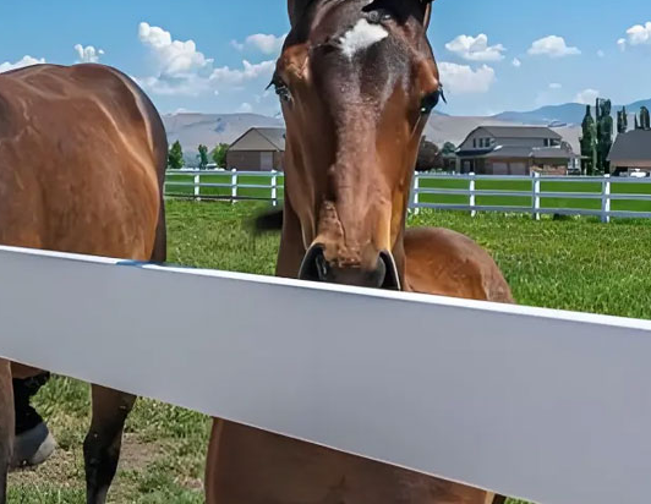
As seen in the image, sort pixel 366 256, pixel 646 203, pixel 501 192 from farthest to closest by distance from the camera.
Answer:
pixel 646 203 → pixel 501 192 → pixel 366 256

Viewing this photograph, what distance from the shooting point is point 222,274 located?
47.7 inches

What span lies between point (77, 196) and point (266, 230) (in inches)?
56.6

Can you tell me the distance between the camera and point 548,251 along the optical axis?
12.8 meters

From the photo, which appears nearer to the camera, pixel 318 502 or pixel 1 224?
pixel 318 502

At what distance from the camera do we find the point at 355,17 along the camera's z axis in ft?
6.94

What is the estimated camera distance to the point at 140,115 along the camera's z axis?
17.3 feet

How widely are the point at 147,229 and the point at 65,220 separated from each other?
2.51 ft

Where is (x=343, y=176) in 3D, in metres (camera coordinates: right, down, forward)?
(0.03, -0.15, 1.91)

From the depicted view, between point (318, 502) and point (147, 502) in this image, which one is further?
point (147, 502)

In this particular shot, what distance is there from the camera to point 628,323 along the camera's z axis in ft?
2.50

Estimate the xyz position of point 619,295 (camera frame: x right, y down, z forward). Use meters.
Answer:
(2.54, 0.37, 8.38)

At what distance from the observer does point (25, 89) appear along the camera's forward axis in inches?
164

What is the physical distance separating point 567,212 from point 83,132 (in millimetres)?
16871

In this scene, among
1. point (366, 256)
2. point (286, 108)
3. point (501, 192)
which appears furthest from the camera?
point (501, 192)

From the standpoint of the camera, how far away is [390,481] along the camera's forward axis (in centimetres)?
194

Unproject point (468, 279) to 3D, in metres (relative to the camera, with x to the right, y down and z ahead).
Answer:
(0.42, 0.08, 2.89)

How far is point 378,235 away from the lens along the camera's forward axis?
1852mm

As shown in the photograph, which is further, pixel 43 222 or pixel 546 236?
pixel 546 236

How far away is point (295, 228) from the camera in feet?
7.30

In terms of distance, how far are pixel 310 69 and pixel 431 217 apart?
1753 cm

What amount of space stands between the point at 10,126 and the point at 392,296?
3.01m

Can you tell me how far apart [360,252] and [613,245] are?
12828 millimetres
